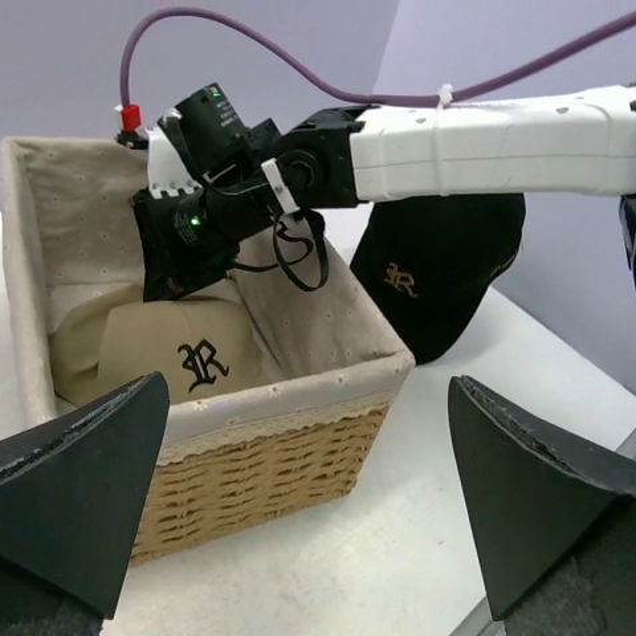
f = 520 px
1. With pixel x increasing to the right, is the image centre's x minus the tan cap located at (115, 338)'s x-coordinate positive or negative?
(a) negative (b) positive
b
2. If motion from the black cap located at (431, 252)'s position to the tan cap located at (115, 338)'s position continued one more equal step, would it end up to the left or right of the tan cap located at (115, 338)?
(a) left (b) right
a
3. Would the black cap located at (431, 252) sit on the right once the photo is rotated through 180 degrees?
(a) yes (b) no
b
